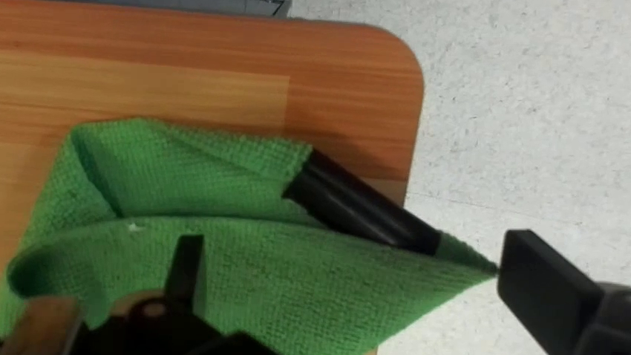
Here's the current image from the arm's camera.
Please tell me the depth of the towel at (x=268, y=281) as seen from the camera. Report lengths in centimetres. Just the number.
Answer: 16.6
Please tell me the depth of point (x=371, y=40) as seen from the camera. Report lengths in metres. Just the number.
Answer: 0.162
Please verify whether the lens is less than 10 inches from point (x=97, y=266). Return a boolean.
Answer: True
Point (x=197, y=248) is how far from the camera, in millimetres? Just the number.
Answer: 140
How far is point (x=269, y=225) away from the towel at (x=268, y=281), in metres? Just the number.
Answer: 0.018
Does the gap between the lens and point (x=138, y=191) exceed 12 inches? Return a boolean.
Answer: False
